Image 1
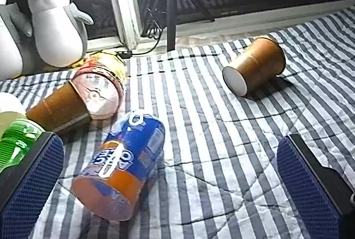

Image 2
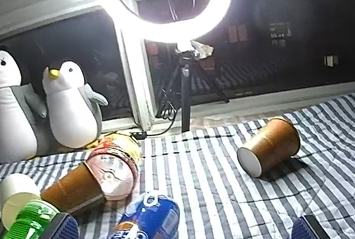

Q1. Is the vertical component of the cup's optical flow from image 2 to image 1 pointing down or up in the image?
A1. up

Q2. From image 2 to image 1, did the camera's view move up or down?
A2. down

